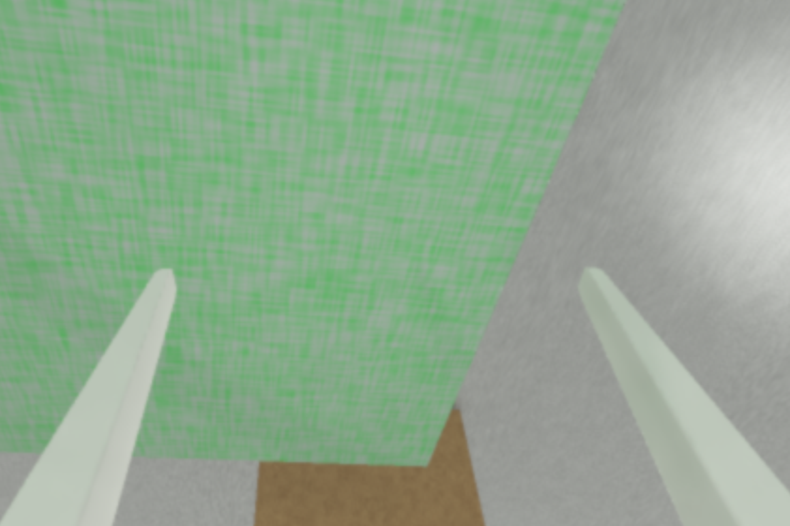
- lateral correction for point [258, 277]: Left
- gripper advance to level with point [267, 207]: 267 mm
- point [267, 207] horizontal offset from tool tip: 59 mm left
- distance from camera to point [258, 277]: 475 mm
